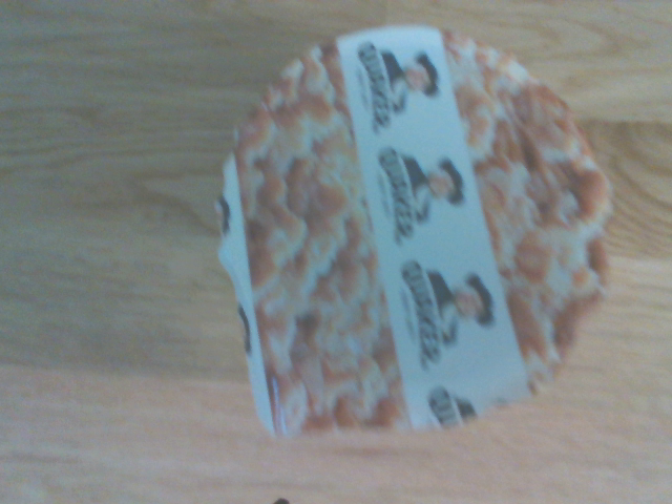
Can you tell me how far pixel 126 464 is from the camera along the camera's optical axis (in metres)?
0.221

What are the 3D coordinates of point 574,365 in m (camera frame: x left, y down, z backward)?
(-0.086, 0.044, -0.233)

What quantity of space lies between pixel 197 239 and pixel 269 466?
0.083 m

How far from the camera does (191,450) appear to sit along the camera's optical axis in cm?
22.1

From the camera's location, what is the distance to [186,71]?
0.751 feet

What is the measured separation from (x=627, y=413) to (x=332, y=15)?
176 mm

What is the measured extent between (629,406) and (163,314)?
0.168m

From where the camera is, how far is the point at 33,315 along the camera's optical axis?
223 mm

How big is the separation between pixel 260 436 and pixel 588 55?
176 mm

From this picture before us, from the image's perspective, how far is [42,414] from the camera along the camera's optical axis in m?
0.224

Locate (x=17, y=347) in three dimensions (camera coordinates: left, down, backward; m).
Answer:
(0.111, 0.035, -0.222)

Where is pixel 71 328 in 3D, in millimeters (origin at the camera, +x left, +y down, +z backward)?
(92, 29, -223)

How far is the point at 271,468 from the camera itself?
0.731 ft

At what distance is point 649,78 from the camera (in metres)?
0.226

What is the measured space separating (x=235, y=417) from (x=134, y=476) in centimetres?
3.9

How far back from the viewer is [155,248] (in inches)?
8.83

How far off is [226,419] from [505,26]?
0.169 metres

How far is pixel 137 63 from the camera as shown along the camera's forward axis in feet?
0.755
